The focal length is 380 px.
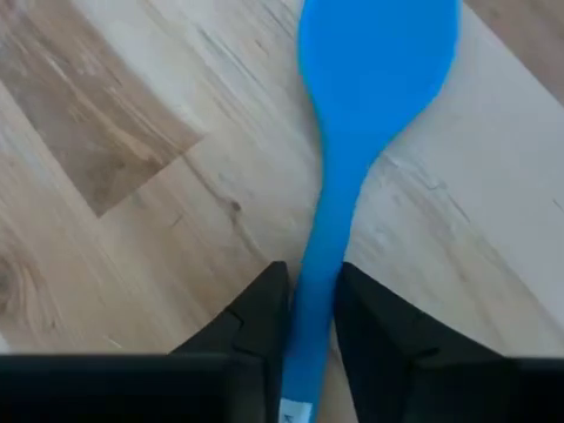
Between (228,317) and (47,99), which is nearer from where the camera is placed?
(228,317)

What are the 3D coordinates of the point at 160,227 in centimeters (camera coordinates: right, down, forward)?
(-2.8, 0.4, 8.9)

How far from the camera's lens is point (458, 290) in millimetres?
87

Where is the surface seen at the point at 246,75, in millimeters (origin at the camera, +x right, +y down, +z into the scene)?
(-9, -32, 91)

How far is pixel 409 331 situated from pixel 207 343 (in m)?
0.034

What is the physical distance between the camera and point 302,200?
8.9 centimetres

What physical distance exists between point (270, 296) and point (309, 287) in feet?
0.043

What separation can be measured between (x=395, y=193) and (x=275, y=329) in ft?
0.141

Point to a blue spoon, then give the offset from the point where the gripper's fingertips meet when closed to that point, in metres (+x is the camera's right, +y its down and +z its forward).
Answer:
(380,59), offset (0.014, -0.055, -0.020)

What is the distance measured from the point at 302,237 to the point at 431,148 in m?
0.037

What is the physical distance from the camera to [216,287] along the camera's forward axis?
88 millimetres

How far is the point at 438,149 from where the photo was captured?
0.090 m

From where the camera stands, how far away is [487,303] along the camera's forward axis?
87mm

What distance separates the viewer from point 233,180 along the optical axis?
0.089 meters

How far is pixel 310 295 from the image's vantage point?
87 mm

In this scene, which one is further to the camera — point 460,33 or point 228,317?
point 460,33

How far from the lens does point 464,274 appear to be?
0.286 feet
